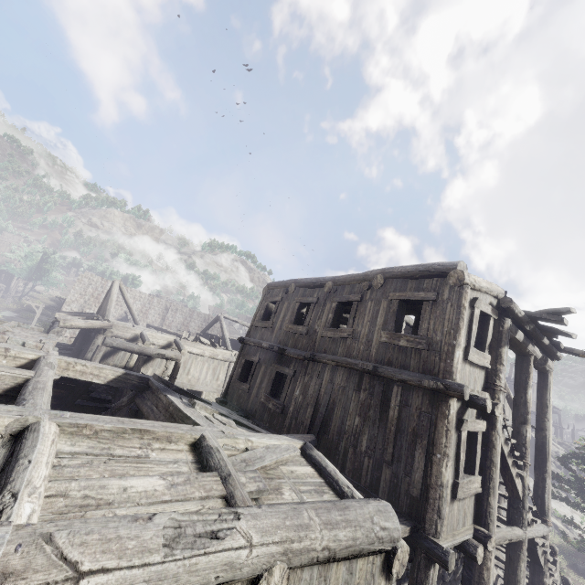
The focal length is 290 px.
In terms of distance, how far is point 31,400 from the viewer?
3.93 m

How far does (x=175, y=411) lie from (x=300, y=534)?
3.88 metres

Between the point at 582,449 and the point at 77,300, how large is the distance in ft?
138

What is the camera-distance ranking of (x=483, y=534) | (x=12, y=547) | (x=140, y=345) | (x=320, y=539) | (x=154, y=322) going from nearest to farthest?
(x=12, y=547)
(x=320, y=539)
(x=483, y=534)
(x=140, y=345)
(x=154, y=322)

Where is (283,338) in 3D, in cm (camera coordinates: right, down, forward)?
(-34, 180, 1138)

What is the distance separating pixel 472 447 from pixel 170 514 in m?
6.97

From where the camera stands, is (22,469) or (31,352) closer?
(22,469)

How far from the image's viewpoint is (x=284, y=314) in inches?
474

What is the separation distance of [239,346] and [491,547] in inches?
1112

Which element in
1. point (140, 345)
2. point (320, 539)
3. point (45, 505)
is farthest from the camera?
point (140, 345)

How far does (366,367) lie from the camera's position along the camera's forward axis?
7.50 meters

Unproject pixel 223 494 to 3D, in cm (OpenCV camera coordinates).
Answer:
(-84, 247, 357)

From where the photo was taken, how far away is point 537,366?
9633 mm

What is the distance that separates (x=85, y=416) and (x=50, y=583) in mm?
2487

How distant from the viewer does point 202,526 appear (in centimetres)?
271

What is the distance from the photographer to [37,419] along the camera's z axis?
3.51 metres

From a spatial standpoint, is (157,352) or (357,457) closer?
(357,457)

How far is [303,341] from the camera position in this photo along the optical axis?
1041cm

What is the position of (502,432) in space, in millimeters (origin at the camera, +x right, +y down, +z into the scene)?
(5351, 3579, 7461)

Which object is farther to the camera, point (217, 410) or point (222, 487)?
point (217, 410)

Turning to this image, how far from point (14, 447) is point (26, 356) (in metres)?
4.94

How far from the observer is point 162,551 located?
232 centimetres

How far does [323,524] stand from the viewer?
10.9 ft
